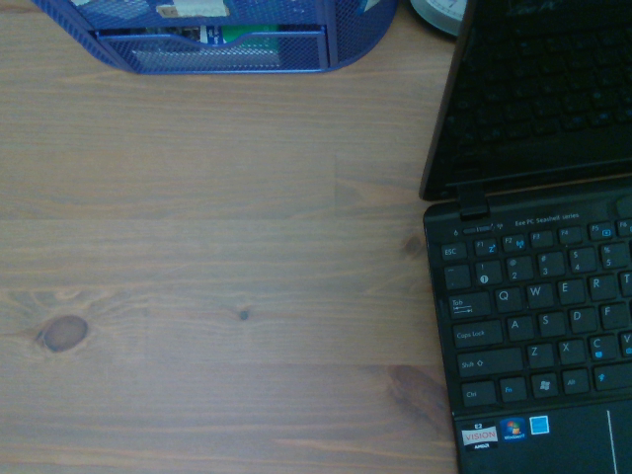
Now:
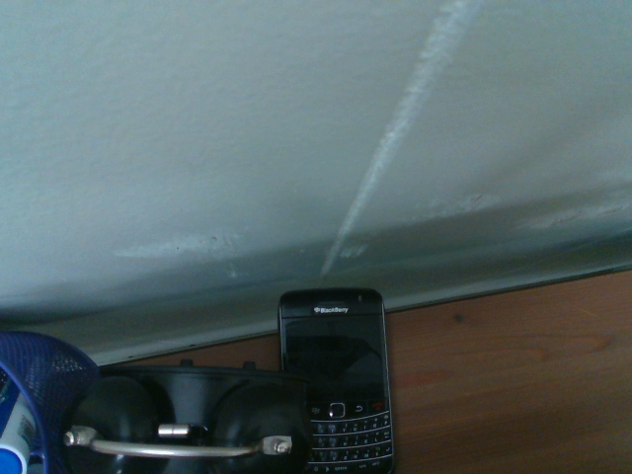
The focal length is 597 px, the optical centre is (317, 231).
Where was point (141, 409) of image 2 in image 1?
out of view
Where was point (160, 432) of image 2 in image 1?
out of view
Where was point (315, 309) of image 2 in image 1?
out of view
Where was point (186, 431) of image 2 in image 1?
out of view
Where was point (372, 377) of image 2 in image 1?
out of view
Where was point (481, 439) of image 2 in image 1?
out of view
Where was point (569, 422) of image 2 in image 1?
out of view
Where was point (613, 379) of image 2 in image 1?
out of view
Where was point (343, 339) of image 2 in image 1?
out of view
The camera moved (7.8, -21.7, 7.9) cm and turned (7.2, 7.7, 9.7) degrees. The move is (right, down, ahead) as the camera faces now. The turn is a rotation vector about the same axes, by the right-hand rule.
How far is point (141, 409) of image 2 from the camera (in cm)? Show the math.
Match in image 1: out of view, so can't triangulate
Depth by eye ≈ 23.3 cm
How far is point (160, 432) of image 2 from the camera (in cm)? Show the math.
Match in image 1: out of view, so can't triangulate
Depth by eye ≈ 22.7 cm
